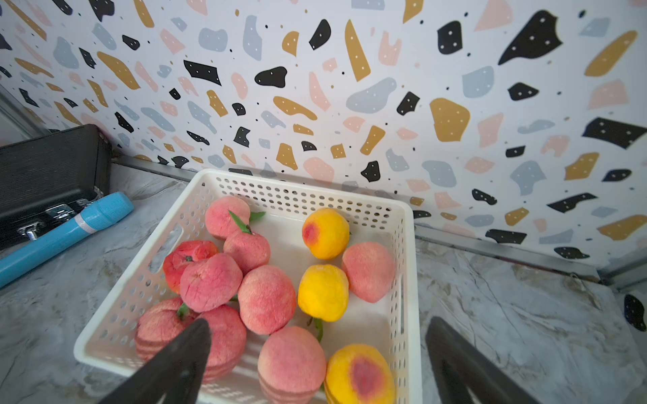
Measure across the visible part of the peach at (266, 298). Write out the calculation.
Real size ≈ 6.5 cm
Edge pixels: (240, 312), (292, 286)
Apparent size = √((292 − 240)² + (312 − 286)²) = 58 px
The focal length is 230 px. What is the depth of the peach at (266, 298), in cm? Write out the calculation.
Depth = focal length × real size ÷ apparent size = 230 × 6.5 ÷ 58 = 25.8 cm
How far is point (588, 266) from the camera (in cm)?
37.1
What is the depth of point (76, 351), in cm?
22.3
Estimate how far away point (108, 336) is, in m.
0.248
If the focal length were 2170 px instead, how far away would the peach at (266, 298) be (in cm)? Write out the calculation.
Depth = focal length × real size ÷ apparent size = 2170 × 6.5 ÷ 58 = 243.2 cm
